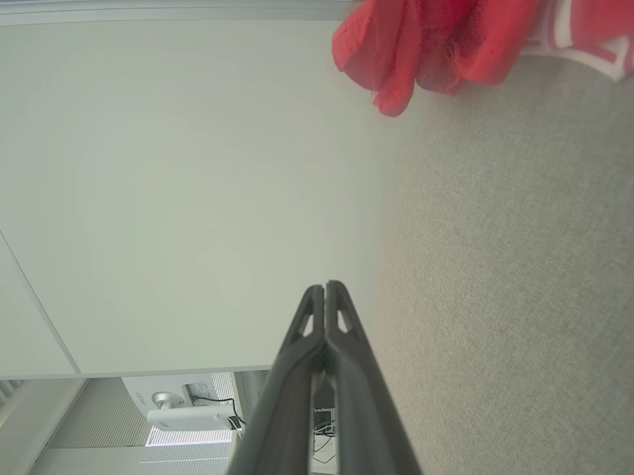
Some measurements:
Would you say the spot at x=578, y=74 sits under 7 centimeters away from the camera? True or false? False.
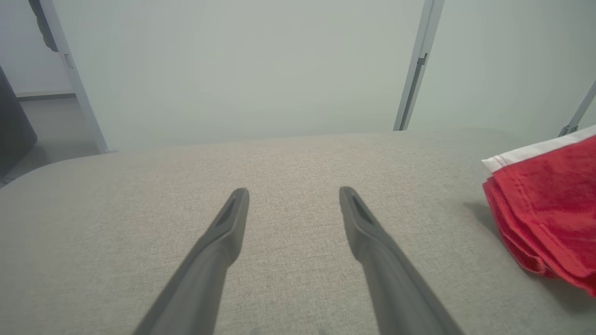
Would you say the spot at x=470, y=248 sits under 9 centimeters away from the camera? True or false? False.
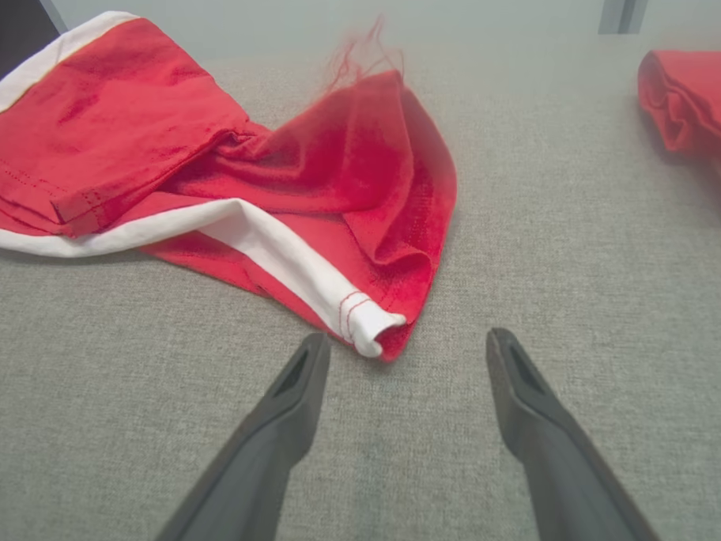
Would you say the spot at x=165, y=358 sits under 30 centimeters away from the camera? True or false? True.
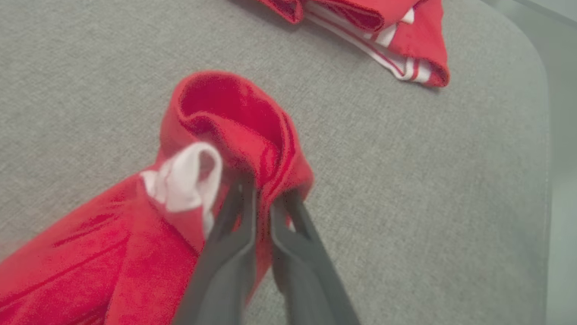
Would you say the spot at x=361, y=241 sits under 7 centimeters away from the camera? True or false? False.
